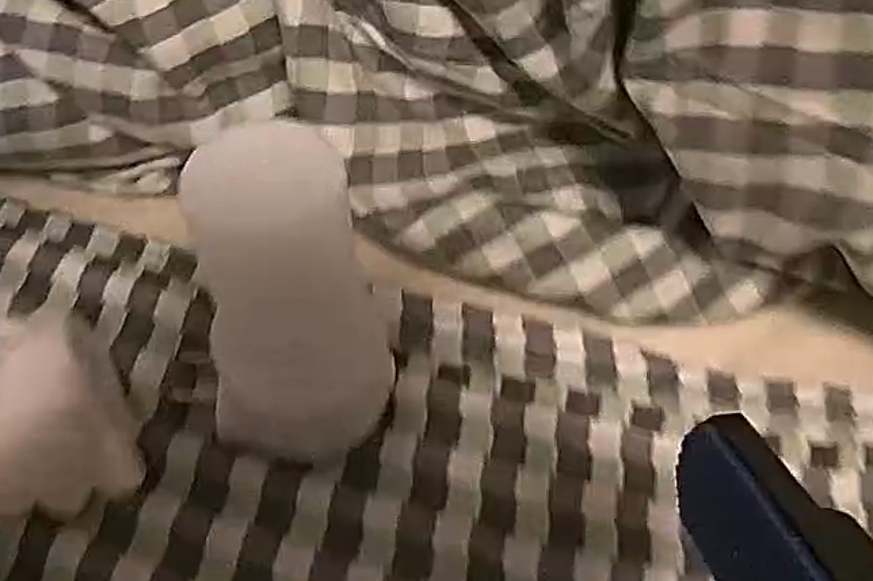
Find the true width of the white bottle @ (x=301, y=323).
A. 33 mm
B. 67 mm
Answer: A
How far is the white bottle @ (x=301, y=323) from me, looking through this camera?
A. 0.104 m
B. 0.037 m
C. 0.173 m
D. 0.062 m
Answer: C
